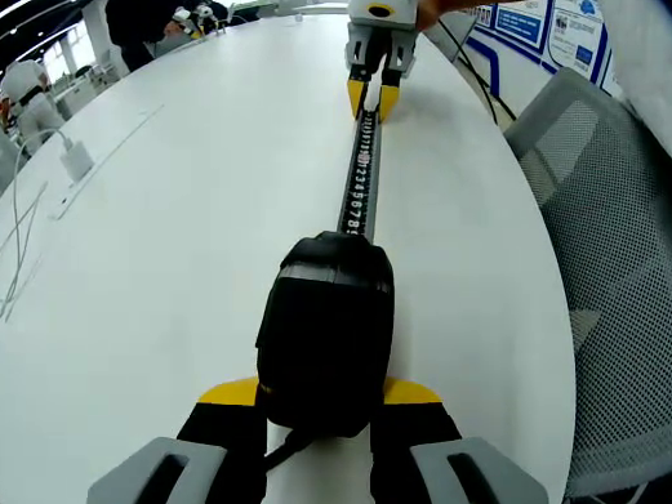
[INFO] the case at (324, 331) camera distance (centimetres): 7.6
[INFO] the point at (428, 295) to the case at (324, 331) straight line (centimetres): 12.0
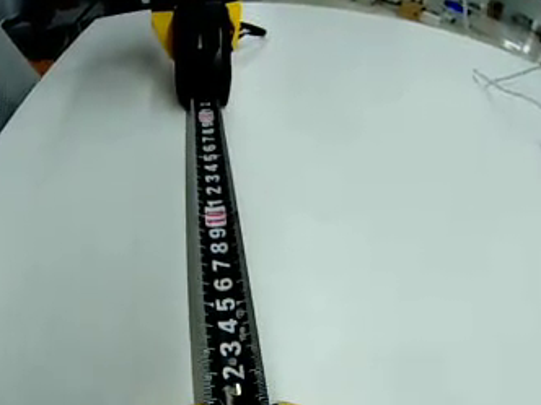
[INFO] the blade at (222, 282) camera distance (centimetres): 15.3
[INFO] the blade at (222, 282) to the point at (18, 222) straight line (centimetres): 13.1
